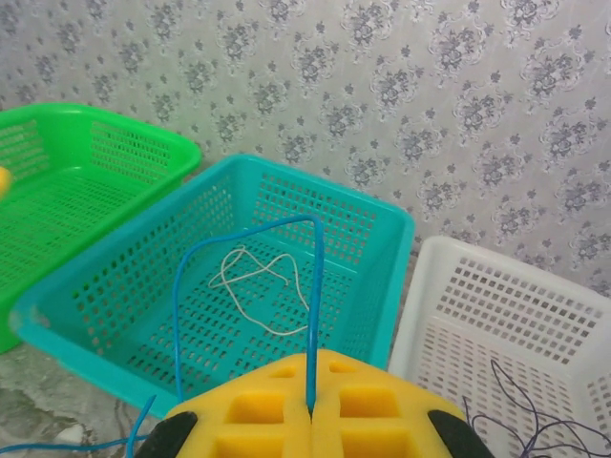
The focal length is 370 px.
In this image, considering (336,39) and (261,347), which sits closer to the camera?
(261,347)

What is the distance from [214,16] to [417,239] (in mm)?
450

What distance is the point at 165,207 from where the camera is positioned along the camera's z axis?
15.12 inches

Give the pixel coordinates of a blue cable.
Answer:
(314, 286)

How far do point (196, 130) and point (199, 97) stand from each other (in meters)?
0.06

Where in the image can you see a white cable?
[253, 277]

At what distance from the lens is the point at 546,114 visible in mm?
467

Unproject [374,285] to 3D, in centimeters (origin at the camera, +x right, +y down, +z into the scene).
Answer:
(7.6, 6.3, 41.6)

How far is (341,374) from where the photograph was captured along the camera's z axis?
78 mm

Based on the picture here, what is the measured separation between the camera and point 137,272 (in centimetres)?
36.4

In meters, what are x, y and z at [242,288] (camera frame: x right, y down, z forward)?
(-0.078, 0.072, 0.454)

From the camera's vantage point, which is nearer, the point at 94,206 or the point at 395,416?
the point at 395,416

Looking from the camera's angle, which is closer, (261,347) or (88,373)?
(88,373)

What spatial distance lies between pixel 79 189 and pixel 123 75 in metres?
0.21

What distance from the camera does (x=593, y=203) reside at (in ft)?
1.66

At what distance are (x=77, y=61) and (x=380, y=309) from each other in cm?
63.4

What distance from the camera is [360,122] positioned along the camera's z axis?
0.54 meters

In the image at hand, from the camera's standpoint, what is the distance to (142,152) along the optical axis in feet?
1.81

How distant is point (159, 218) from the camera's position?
0.38m
